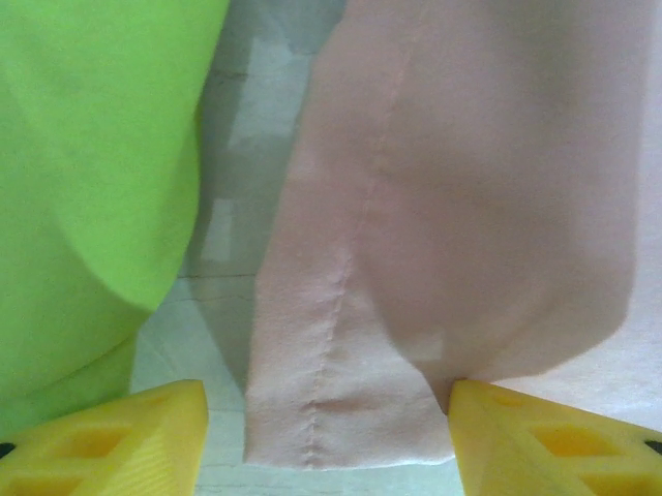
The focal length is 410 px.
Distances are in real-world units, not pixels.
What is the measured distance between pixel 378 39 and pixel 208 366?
0.298 ft

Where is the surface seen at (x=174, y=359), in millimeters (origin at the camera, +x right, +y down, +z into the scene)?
(-39, 28, 104)

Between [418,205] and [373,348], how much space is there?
39mm

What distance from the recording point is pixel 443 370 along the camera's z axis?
108 mm

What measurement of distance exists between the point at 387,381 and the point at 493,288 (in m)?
0.037

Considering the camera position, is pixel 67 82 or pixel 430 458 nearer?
pixel 67 82

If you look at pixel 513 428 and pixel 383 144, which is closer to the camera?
pixel 513 428

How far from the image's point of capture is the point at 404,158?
9.7cm

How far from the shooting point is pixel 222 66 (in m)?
0.095

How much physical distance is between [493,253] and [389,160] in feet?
0.118

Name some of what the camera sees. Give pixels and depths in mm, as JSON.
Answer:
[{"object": "stitched hem", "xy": [341, 444], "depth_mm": 110}]

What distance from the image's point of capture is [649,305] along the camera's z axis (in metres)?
0.107

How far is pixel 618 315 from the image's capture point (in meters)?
0.107

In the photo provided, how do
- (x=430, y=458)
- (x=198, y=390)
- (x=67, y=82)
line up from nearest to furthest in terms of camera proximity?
(x=67, y=82), (x=198, y=390), (x=430, y=458)

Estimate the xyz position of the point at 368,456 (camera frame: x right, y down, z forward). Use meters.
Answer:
(0.012, 0.056, 0.110)

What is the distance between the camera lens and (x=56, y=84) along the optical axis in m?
0.060

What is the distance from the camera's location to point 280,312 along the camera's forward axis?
0.101 metres

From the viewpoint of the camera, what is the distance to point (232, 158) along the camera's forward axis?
0.098m
